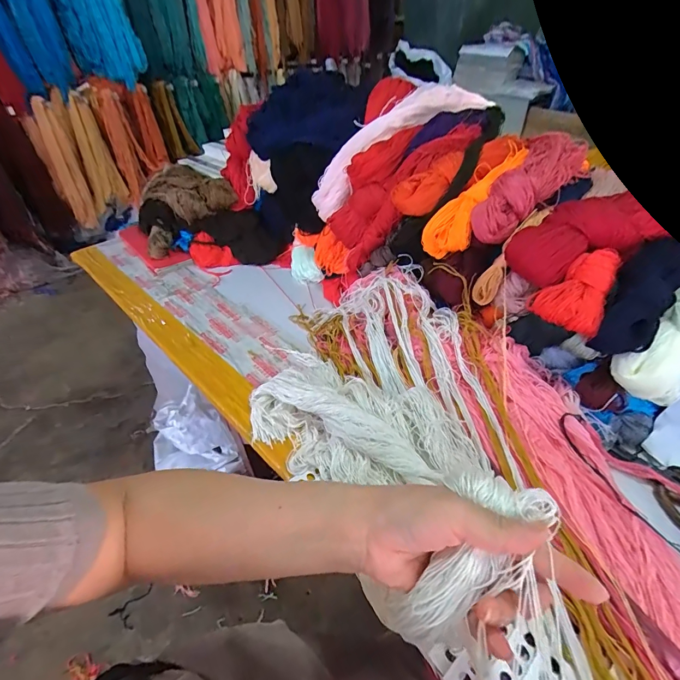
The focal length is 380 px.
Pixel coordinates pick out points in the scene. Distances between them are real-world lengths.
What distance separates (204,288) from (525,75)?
233.4 centimetres

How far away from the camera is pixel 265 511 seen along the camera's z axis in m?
0.283

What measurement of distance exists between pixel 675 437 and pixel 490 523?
442mm

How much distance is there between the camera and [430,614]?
0.779 ft

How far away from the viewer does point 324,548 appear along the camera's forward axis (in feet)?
0.870

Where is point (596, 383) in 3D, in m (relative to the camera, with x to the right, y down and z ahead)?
(0.336, 0.057, 0.497)

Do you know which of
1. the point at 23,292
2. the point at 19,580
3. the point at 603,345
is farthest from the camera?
the point at 23,292

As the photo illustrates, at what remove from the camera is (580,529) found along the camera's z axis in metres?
0.371

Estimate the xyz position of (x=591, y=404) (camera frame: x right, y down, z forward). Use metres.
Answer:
(0.323, 0.083, 0.485)

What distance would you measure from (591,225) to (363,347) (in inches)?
14.30

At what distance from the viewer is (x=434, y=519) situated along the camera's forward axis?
0.768 ft

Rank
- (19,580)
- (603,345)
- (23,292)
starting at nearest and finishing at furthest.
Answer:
1. (19,580)
2. (603,345)
3. (23,292)

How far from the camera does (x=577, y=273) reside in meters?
0.501

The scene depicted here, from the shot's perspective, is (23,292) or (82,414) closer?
(82,414)

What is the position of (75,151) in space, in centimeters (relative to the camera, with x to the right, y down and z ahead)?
(-143.0, -101.8, 204.3)

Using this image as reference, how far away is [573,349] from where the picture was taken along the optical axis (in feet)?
1.712

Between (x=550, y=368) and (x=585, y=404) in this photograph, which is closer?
(x=585, y=404)

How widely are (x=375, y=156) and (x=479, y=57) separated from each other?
2.081 m

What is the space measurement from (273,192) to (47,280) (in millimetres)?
1796

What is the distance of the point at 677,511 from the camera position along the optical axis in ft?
1.451

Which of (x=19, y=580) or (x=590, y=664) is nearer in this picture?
(x=19, y=580)

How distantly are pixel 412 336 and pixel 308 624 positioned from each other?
0.771 m

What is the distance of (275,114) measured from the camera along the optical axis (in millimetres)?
811
